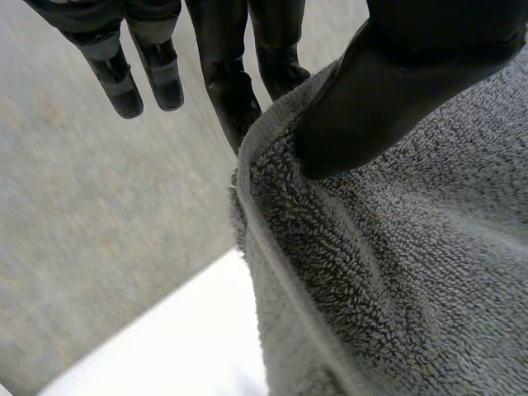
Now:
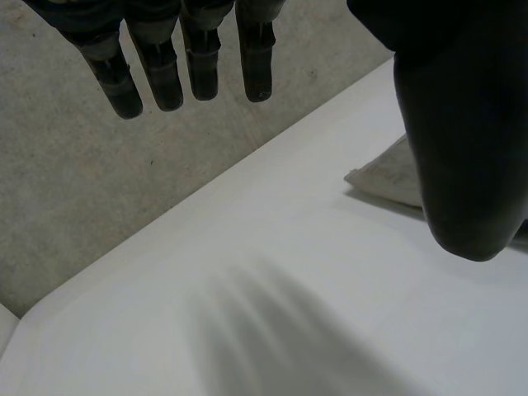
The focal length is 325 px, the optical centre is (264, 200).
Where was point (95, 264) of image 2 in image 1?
[106, 345]
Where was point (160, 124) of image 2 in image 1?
[175, 202]
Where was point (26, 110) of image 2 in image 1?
[51, 196]
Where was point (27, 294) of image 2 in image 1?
[35, 379]
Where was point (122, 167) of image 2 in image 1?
[138, 245]
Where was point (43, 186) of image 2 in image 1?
[60, 267]
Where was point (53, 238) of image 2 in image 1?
[66, 319]
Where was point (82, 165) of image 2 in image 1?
[100, 245]
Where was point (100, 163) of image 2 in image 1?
[116, 243]
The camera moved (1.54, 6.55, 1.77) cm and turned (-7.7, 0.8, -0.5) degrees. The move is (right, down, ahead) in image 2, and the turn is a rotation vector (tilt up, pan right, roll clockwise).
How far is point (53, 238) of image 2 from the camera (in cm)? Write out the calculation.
In image 1: (66, 319)
Lens distortion: small
With the camera's turn undone = (66, 319) rotated by (7.7, -0.8, 0.5) degrees = (67, 271)
Disparity in y = 271 − 238 = 33 px
Pixels from centre = 271 − 200 = 71 px
Depth = (focal length × move down − pixels from centre × move ahead) ÷ disparity = (325 × 6.55 − 71 × 1.77) ÷ 33 = (2128.75 − 125.67) ÷ 33 = 2003.08 ÷ 33 = 60.7 cm
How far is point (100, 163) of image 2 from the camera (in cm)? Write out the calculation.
In image 1: (116, 243)
Lens distortion: small
With the camera's turn undone = (116, 243) rotated by (7.7, -0.8, 0.5) degrees = (112, 198)
Disparity in y = 198 − 163 = 35 px
Pixels from centre = 198 − 200 = -2 px
Depth = (focal length × move down − pixels from centre × move ahead) ÷ disparity = (325 × 6.55 − (-2) × 1.77) ÷ 35 = (2128.75 − (-3.54)) ÷ 35 = 2132.29 ÷ 35 = 60.9 cm
